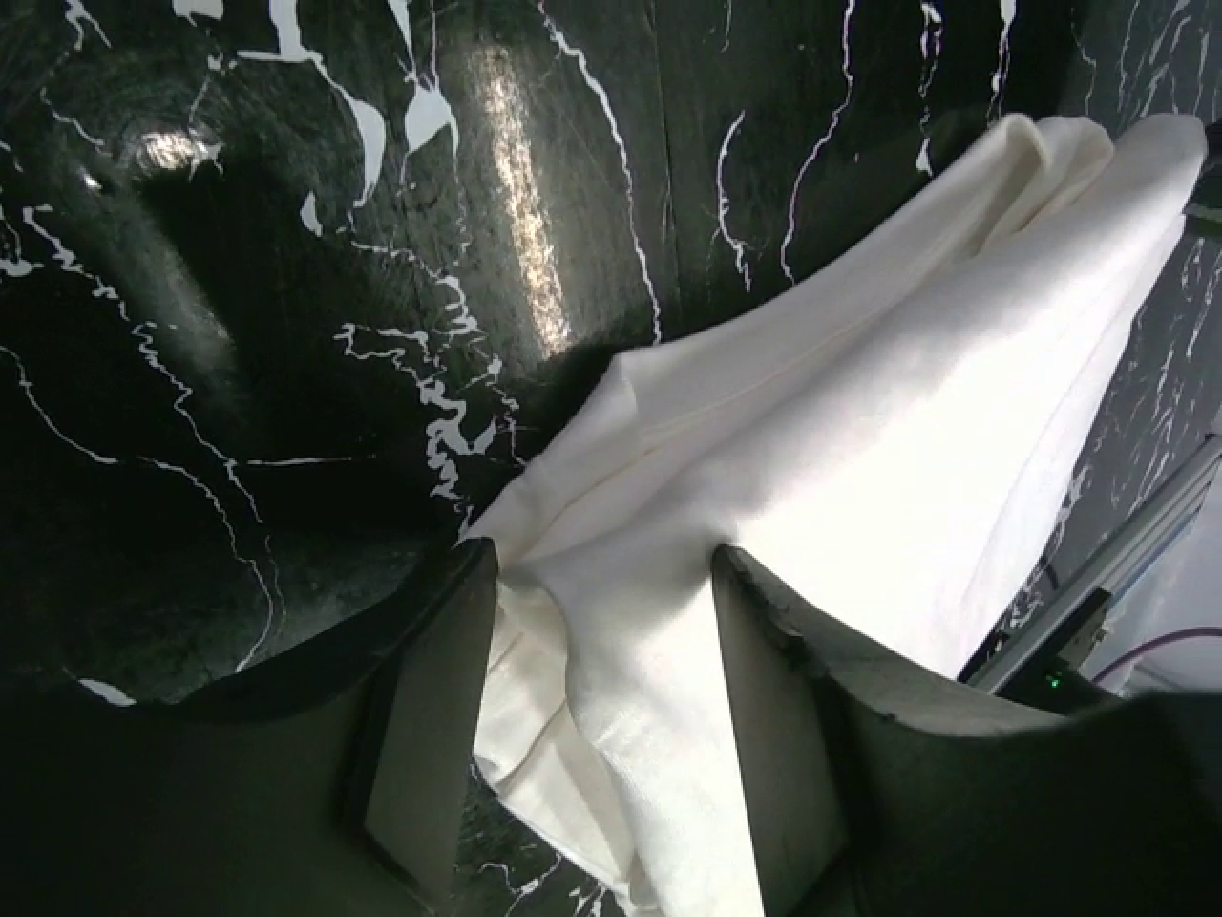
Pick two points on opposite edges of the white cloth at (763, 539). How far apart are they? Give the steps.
Real size ≈ 26.3 cm
Edges: (531, 825), (1099, 127)
Size in the image = √((1099 - 531)² + (825 - 127)²) = 900 px
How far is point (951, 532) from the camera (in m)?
0.23
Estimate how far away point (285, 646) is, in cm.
14.1
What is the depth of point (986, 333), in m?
0.18
